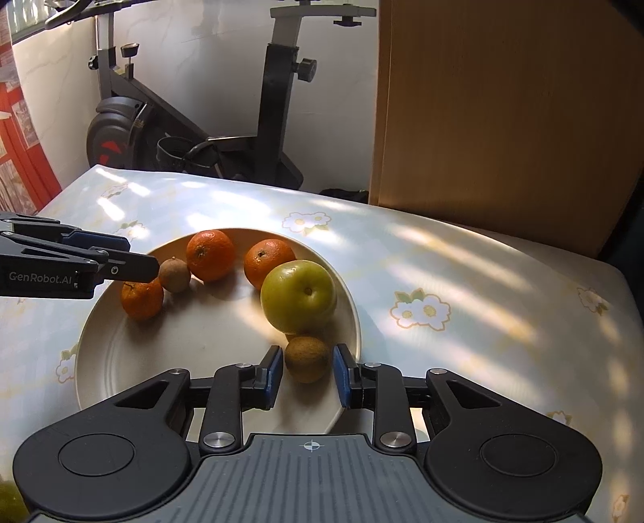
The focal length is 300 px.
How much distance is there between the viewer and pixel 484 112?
21.0cm

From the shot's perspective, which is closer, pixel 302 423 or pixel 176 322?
pixel 302 423

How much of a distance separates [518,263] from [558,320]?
0.070m

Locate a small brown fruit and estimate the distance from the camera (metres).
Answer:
(306,358), 0.157 metres

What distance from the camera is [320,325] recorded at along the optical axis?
0.177 m

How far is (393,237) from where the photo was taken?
0.872 feet

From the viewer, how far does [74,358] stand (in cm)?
19.1

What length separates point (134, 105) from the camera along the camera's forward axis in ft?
2.148

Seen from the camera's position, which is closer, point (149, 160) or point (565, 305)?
point (565, 305)

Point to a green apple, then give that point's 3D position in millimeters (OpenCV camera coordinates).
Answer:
(298, 295), at (-5, 8, 169)

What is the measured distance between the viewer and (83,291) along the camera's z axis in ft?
0.396

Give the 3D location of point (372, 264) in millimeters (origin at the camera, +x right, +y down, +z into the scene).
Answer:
(53, -14, 244)

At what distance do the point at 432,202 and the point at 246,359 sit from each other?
25.5cm

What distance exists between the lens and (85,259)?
125 mm

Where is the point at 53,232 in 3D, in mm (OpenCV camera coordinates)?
(-181, -34, 154)

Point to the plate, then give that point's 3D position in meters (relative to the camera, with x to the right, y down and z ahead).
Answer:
(96, 333), at (-0.160, 0.040, 0.184)

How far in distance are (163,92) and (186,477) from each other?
1.271 meters

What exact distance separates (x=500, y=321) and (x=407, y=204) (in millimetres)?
174

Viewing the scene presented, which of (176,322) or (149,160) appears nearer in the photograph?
(176,322)

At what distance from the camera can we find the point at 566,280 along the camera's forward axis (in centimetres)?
21.8
